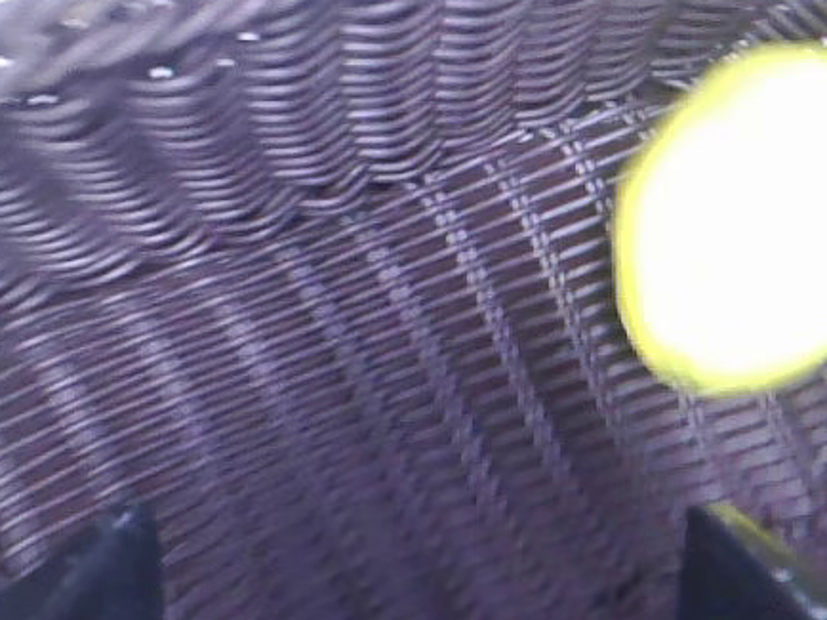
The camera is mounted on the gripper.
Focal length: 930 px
How far left or right should I steer the arm to line up with the basket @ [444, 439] in millimeters?
Right by 8 millimetres

How far must I push the gripper forward so the fingertips line up with the basket in millimeters?
132 millimetres

